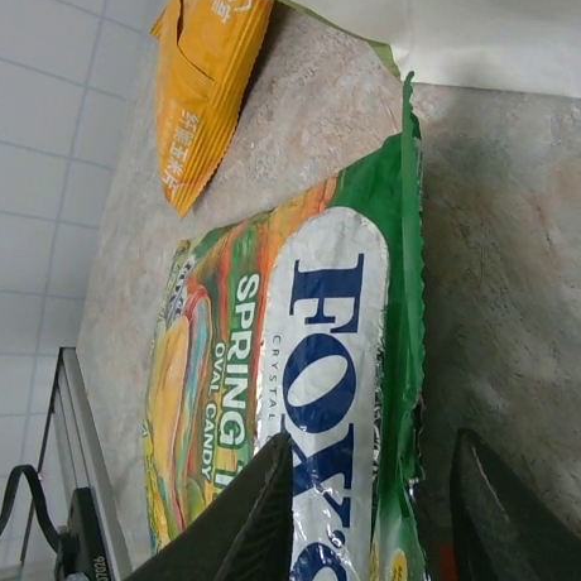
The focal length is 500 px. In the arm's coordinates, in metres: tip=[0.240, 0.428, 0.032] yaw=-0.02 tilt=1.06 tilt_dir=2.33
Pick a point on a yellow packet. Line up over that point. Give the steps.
Yellow packet: at (211, 25)
Where the gripper would land: (388, 457)
Error right in the image ≈ -0.089 m
Error up in the image ≈ 0.151 m
Image right, in the arm's axes = (cos(yaw), sin(yaw)) = (cos(-0.02), sin(-0.02)) = (1.000, -0.020)
Image up, in the arm's axes = (-sin(yaw), cos(yaw)) = (0.020, 1.000)
Move = error right × image right + error up × image up = -0.089 × (1.000, -0.020) + 0.151 × (0.020, 1.000) = (-0.086, 0.153) m
New position = tip + move = (0.240, 0.428) + (-0.086, 0.153) = (0.154, 0.581) m
Length of the move = √((-0.086)² + 0.153²) = 0.176 m
Lined up before moving (within 0.02 m)? 0.176 ≥ 0.02, so no
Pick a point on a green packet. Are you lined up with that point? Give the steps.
Green packet: at (289, 327)
Where the gripper would land: (388, 457)
Error right in the image ≈ -0.026 m
Error up in the image ≈ 0.027 m
Image right, in the arm's axes = (cos(yaw), sin(yaw)) = (cos(-0.02), sin(-0.02)) = (1.000, -0.020)
Image up, in the arm's axes = (-sin(yaw), cos(yaw)) = (0.020, 1.000)
Move = error right × image right + error up × image up = -0.026 × (1.000, -0.020) + 0.027 × (0.020, 1.000) = (-0.025, 0.028) m
New position = tip + move = (0.240, 0.428) + (-0.025, 0.028) = (0.215, 0.456) m
Length of the move = √((-0.025)² + 0.028²) = 0.038 m
Lined up (within 0.02 m)? 0.038 ≥ 0.02, so no
